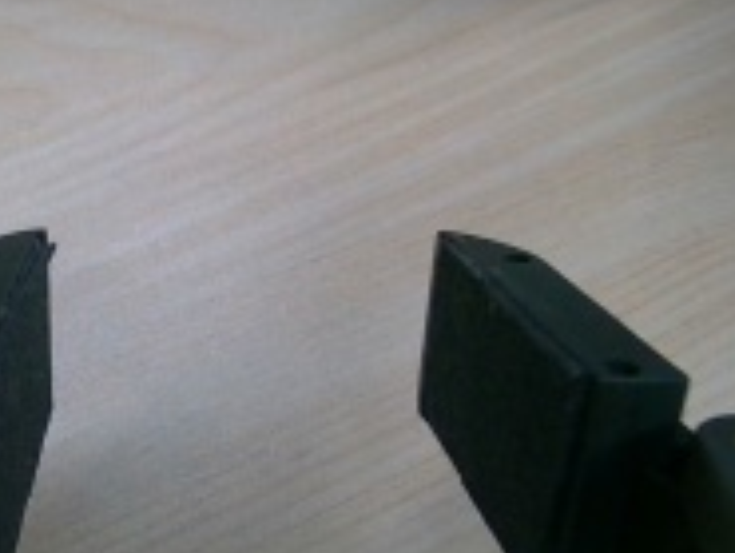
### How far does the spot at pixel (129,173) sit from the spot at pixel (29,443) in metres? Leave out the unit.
0.064

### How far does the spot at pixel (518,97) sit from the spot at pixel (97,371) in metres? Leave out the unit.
0.101

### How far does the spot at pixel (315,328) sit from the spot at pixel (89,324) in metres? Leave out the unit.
0.036

